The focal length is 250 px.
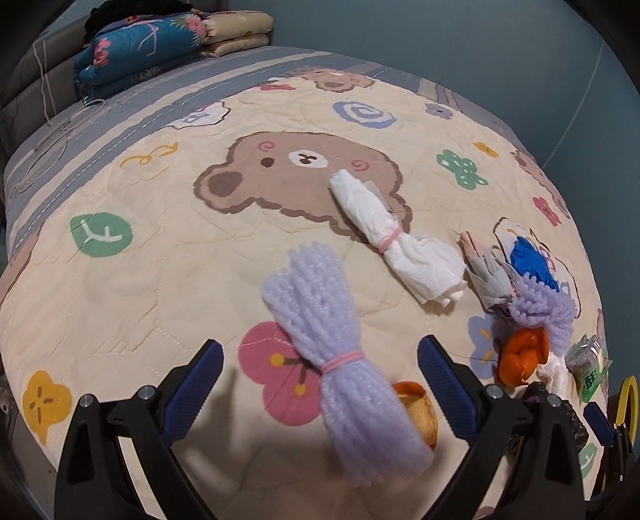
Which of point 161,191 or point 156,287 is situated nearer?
point 156,287

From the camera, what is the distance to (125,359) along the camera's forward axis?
0.390 feet

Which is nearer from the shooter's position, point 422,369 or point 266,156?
point 422,369

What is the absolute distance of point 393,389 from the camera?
0.394ft

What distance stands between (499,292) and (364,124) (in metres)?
0.317

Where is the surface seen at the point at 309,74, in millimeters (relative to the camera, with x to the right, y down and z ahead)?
(-30, -513, 487)

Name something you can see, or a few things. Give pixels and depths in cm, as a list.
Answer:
- tied white tissue (396,248): 19.1 cm
- orange peel (416,408): 12.7 cm
- cartoon bear quilt (160,248): 17.5 cm

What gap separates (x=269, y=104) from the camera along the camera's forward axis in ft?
1.149

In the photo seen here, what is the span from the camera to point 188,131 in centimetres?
27.4

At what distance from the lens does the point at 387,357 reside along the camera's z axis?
0.161 m

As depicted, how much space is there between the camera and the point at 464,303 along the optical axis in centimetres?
19.6

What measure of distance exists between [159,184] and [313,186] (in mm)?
171

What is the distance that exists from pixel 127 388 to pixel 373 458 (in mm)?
153

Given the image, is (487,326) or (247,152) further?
(247,152)

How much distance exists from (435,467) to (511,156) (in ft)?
1.990

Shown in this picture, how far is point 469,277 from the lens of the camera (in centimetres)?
21.3

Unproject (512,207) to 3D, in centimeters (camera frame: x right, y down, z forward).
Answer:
(30.4, -10.2, 29.4)

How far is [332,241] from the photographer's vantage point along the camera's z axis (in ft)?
0.689
